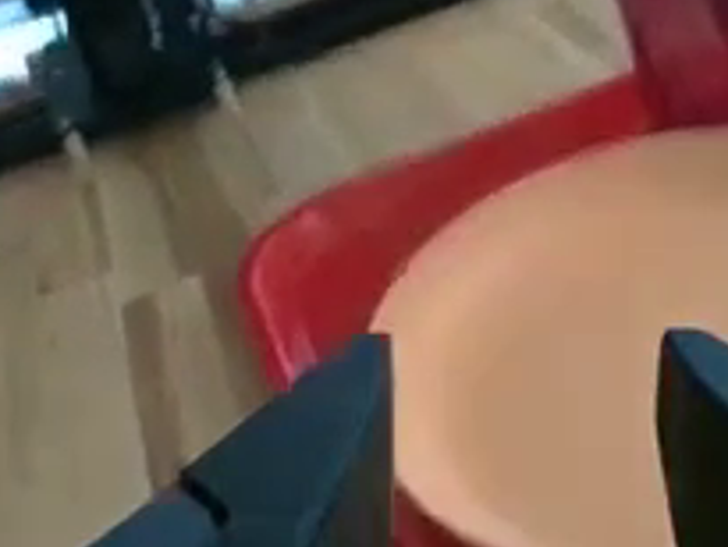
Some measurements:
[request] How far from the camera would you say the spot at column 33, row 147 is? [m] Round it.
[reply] about 0.80 metres
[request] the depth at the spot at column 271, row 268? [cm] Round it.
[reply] about 57 centimetres
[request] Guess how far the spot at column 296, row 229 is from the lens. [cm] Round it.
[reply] about 59 centimetres
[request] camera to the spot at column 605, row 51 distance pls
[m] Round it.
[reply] about 0.71 metres
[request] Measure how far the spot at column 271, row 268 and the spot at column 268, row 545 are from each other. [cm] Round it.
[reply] about 51 centimetres
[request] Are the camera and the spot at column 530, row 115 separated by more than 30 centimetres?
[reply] yes
